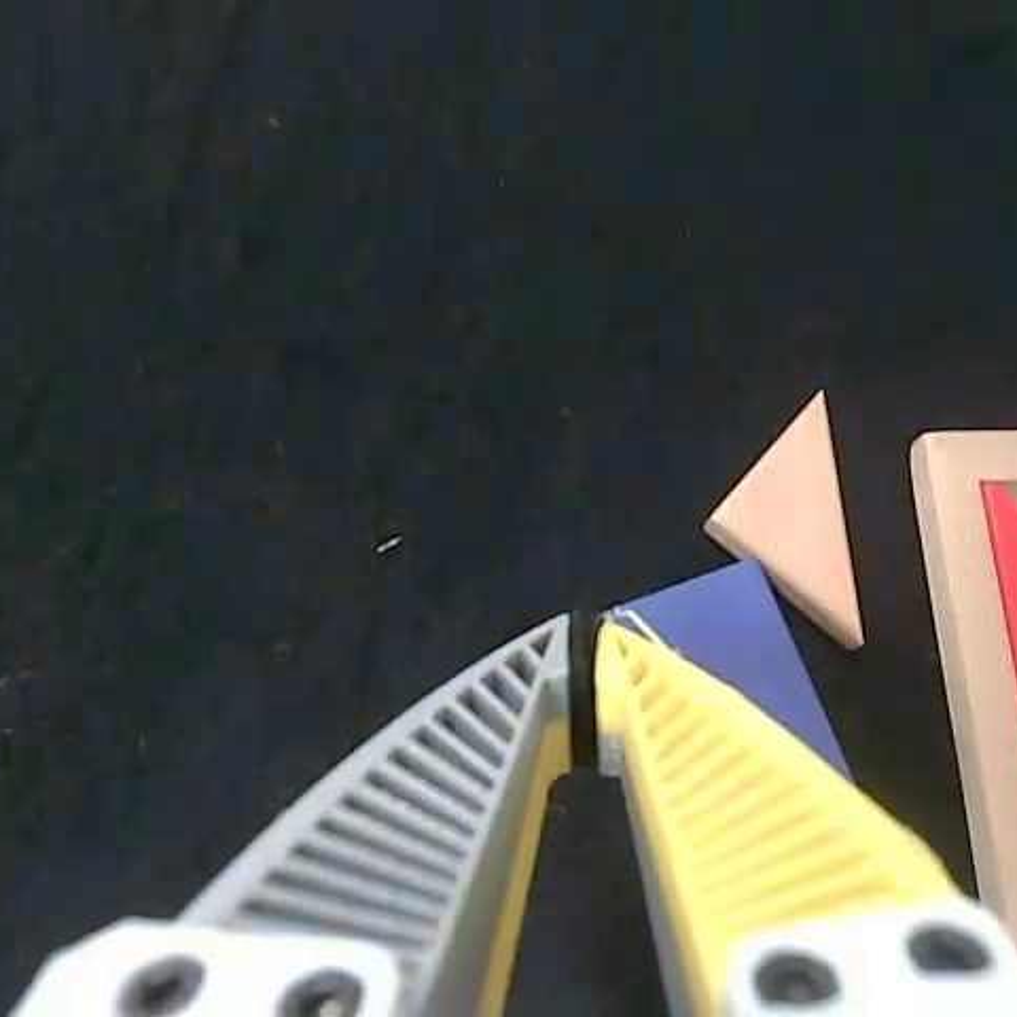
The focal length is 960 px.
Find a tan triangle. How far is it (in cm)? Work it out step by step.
Location: (782, 520)
Opposite edges: (717, 540), (844, 519)
Size in the image = √((844 − 717)² + (540 − 519)²) = 129 px
Real size ≈ 2.4 cm
Depth = focal length × real size ÷ size in the image = 960 × 2.4 ÷ 129 = 17.9 cm
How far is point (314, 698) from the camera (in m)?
0.160
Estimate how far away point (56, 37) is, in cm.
19.7
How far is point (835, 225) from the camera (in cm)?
20.5
